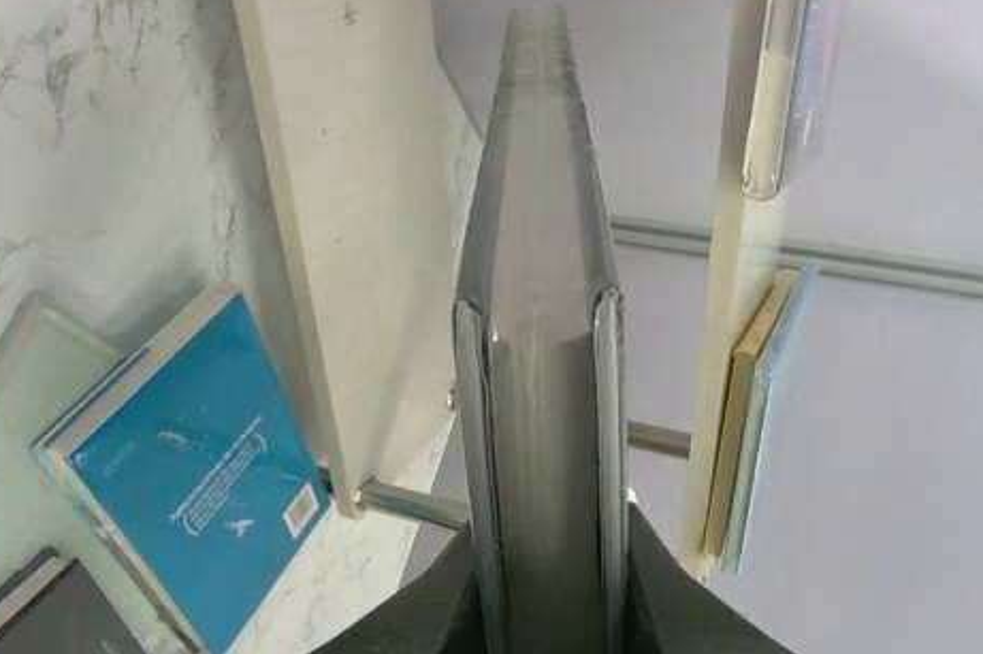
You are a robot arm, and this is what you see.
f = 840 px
Input: will need to grip the cyan book at pixel x=182, y=459, how wide is it
I need it in cm. A rough figure will do.
Output: 15cm
Input: distance the yellow book at pixel x=751, y=344 and the cyan book at pixel x=182, y=459
I need it in cm. A rough figure will do.
Output: 35cm
Input: how far away is the yellow book at pixel x=751, y=344 from the camera in this shot
I need it in cm. A rough figure will do.
Output: 50cm
